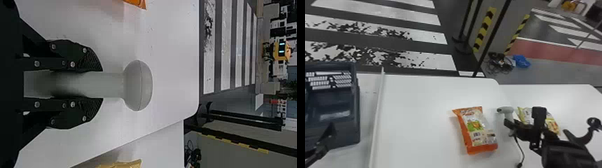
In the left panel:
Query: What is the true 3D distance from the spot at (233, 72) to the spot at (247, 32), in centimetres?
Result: I'd say 165.9 centimetres.
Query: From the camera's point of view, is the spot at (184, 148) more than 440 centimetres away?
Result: No.
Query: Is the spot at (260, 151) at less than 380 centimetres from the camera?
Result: Yes.
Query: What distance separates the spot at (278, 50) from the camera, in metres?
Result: 5.223 metres from the camera.
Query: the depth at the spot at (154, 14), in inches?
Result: Roughly 12.4 inches from the viewpoint.
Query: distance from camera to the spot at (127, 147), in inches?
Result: Around 12.4 inches.
